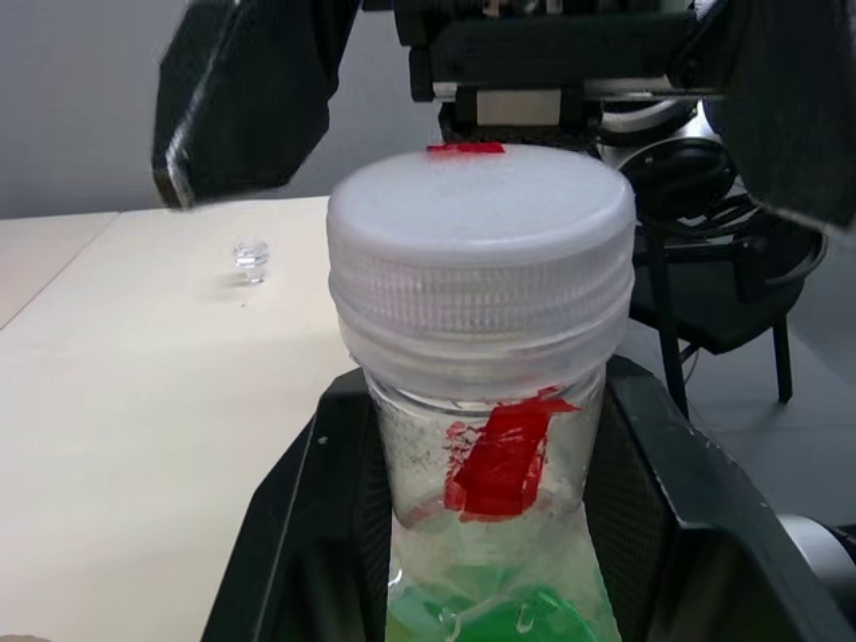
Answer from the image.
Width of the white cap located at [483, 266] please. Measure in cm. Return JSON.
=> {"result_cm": 3.5}
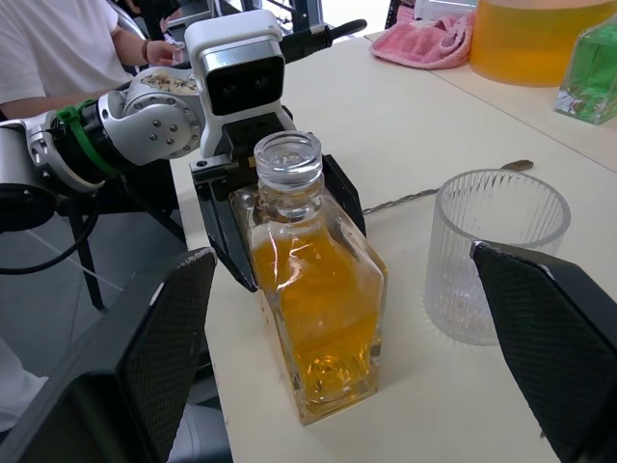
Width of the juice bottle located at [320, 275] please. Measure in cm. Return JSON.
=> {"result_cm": 5.3}
